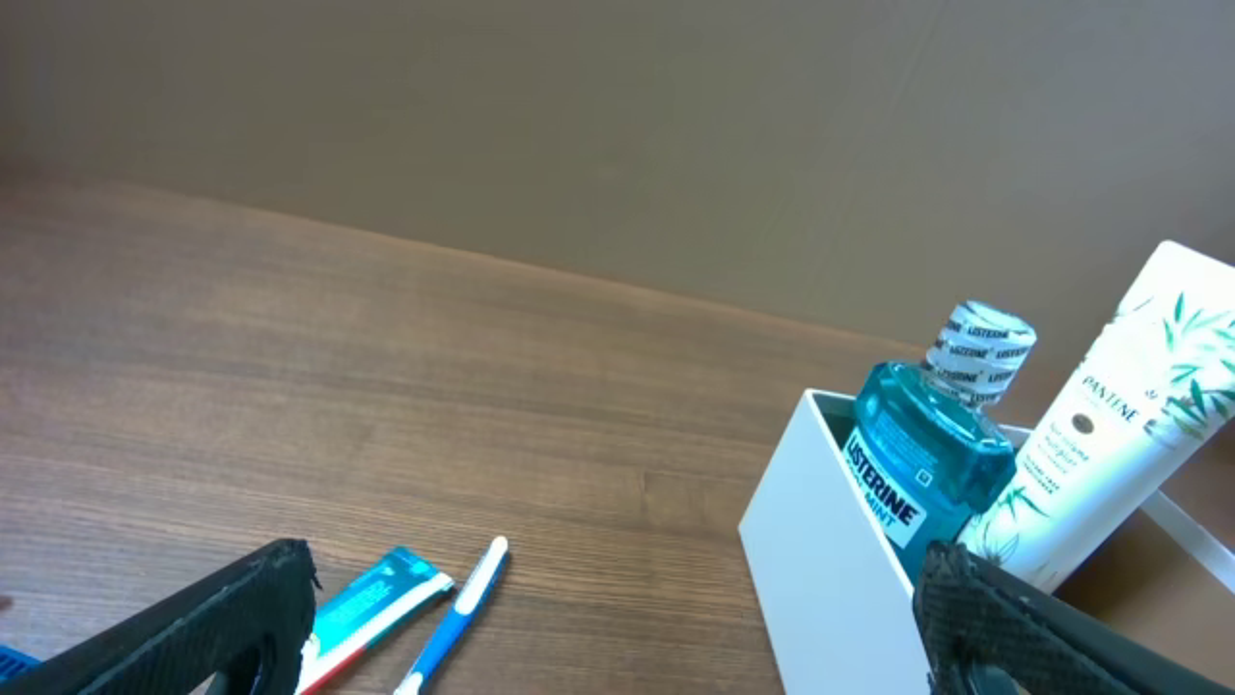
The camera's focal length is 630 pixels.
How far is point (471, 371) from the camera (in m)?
0.433
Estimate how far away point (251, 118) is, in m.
0.531
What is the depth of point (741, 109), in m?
0.539
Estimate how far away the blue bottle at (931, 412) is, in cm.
24.9
